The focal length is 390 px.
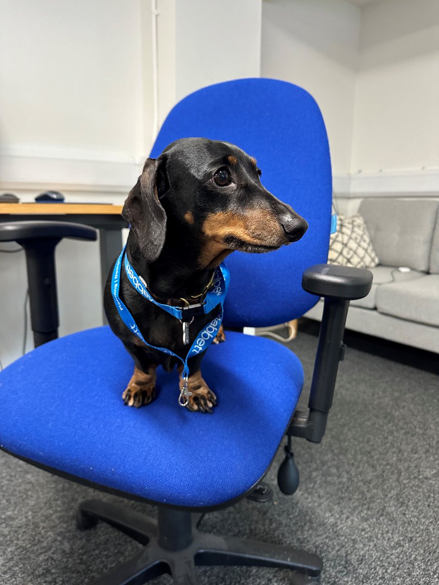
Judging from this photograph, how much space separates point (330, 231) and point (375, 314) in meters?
1.59

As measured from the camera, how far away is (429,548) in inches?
39.7

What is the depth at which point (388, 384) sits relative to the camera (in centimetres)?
196

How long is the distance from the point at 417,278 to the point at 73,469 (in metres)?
2.43

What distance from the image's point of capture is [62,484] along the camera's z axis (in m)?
1.22

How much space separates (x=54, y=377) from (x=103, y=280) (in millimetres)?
797

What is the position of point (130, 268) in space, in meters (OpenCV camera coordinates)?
(-0.15, -0.04, 0.66)

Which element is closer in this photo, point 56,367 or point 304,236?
point 56,367

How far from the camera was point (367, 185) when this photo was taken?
311 centimetres

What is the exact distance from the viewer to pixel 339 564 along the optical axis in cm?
95

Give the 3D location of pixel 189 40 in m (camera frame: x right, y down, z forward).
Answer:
(-0.13, -1.10, 1.71)

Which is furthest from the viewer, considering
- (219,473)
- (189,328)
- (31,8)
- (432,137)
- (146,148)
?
(432,137)

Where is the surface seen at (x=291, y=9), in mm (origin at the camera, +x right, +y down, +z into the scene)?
(464, -1812, 2516)

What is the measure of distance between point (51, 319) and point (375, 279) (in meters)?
2.00

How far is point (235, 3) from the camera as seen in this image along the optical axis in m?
1.83

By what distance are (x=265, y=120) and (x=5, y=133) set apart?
3.67 ft

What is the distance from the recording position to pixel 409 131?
2.92 metres

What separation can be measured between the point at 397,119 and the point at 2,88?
2693mm

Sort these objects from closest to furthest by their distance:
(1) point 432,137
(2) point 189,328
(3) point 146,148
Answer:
(2) point 189,328, (3) point 146,148, (1) point 432,137

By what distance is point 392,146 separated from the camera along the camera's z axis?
3021 millimetres

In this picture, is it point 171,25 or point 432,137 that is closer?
point 171,25

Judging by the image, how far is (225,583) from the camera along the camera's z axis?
35.8 inches

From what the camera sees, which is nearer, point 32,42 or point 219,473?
point 219,473
